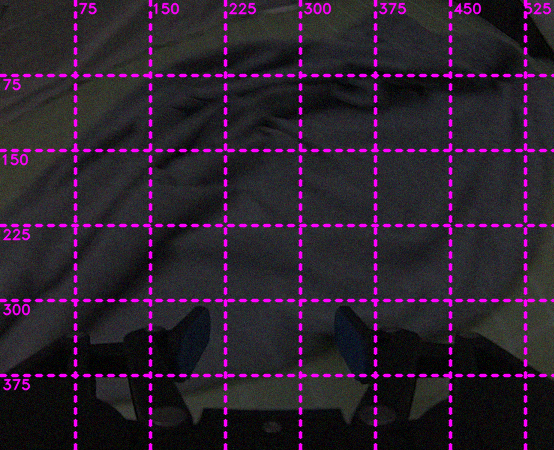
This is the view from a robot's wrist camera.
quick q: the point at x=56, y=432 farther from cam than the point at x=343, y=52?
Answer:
No
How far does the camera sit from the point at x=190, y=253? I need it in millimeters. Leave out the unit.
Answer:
208
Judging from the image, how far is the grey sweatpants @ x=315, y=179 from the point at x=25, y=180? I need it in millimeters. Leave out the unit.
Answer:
313
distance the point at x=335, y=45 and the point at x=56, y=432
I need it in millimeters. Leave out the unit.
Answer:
332
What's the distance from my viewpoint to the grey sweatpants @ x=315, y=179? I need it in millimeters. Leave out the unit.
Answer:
239
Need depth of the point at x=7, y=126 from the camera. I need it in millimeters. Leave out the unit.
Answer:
432
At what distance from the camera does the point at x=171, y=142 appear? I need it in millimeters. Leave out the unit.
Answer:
275
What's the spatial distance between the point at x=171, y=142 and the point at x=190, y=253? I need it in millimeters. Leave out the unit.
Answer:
111
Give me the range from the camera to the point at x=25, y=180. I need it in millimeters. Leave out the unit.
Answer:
321
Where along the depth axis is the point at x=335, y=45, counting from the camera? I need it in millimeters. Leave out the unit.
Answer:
295
